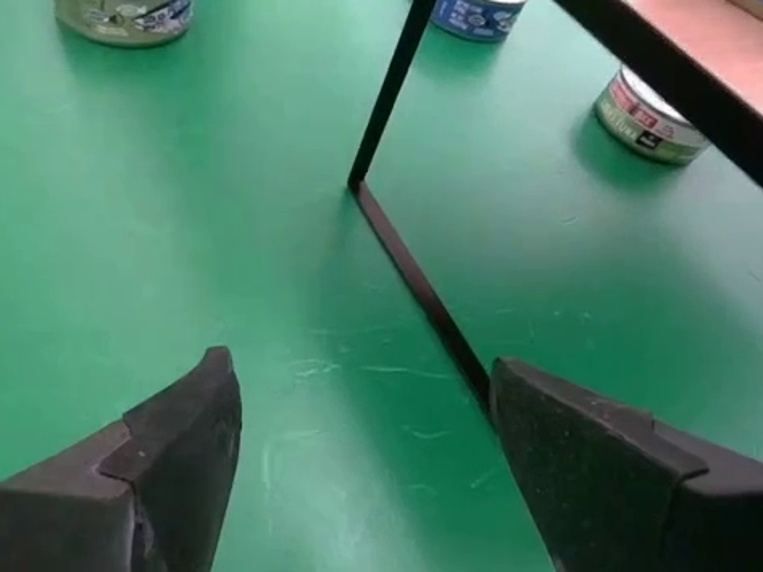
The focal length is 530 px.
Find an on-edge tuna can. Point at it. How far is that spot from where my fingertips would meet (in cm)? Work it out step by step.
Where the fingertips would meet: at (375, 373), depth ≈ 10.9 cm
On-edge tuna can: at (641, 120), depth ≈ 35.4 cm
Forward = object depth - fingertip depth = 35.4 - 10.9 = 24.5 cm
Right of the fingertips ≈ 20.6 cm
Down from the fingertips ≈ -13.1 cm
Straight-line distance = √(forward² + right² + down²) = √(24.5² + 20.6² + (-13.1)²) = 34.6 cm
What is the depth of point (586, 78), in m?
0.419
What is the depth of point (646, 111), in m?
0.351
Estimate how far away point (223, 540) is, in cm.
17.2
